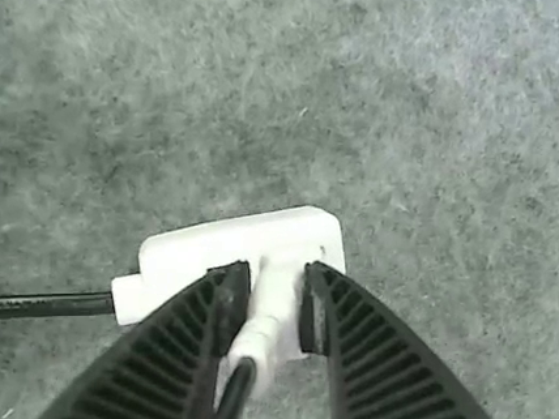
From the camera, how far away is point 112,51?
0.155m

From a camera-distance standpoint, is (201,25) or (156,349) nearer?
(156,349)

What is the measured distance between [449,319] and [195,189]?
86mm

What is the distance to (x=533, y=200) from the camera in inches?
7.21

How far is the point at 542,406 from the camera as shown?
0.191m

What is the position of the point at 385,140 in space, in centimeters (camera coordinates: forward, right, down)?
(17.3, 3.1, -2.0)

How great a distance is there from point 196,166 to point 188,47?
3.2 cm

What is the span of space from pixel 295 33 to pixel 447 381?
0.352ft

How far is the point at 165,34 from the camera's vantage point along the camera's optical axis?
158mm

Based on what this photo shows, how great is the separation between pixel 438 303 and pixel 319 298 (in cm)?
7.2

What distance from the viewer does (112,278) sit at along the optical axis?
0.159 meters

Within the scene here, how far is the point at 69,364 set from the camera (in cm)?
16.0

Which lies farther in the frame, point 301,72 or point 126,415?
point 301,72

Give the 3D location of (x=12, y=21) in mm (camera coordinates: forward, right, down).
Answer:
(149, -67, -47)

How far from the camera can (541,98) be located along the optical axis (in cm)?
18.2

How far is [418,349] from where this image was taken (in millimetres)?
102

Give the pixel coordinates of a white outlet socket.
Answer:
(234,249)

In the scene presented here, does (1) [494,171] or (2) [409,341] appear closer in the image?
(2) [409,341]
